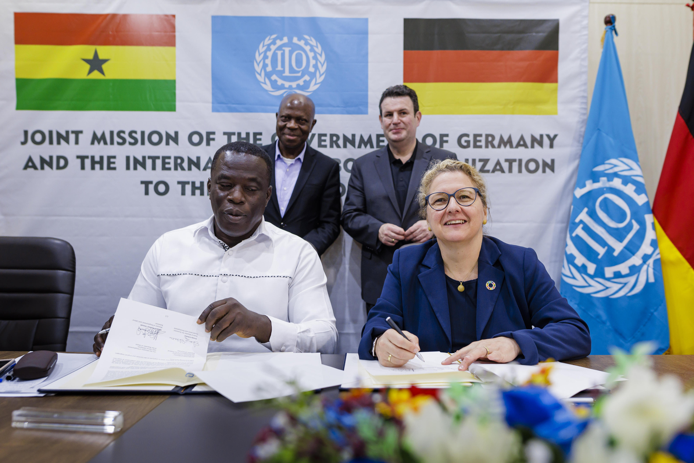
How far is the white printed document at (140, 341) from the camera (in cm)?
131.8
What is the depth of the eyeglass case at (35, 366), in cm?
123.7
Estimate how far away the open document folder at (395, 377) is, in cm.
121.4
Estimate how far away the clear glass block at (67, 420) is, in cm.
92.3
